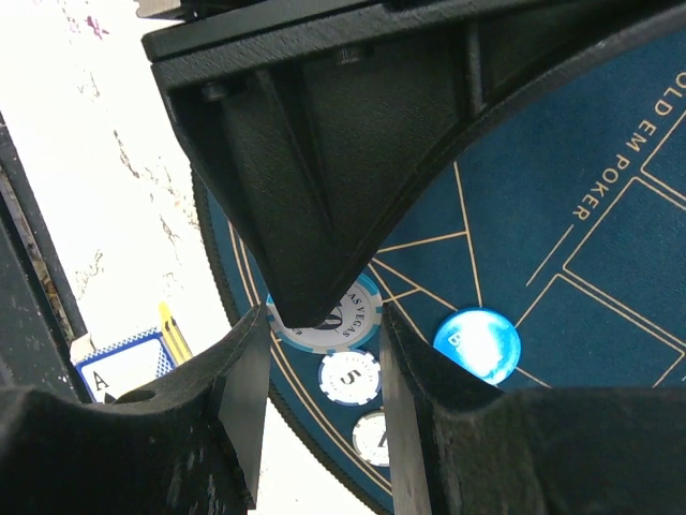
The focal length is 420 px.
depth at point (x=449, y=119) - 8.8 centimeters
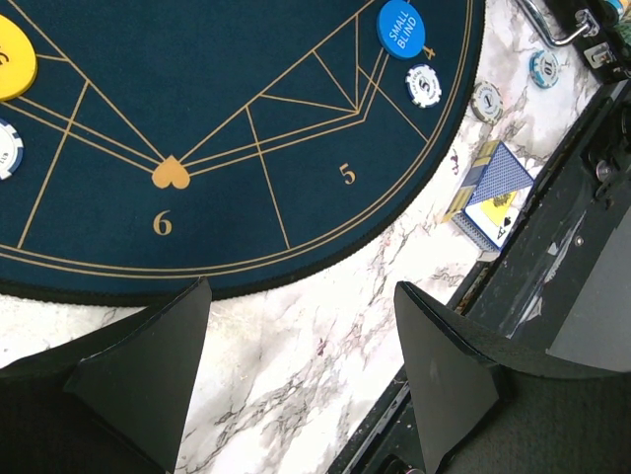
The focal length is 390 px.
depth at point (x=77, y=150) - 23.5 centimeters
